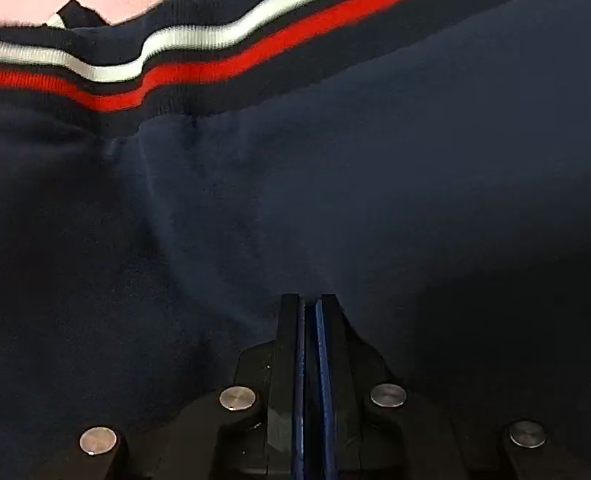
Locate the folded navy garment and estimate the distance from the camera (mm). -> (x=359, y=174), 127 millimetres
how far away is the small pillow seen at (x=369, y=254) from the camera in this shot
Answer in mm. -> Not in frame
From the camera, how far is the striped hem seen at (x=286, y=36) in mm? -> 131
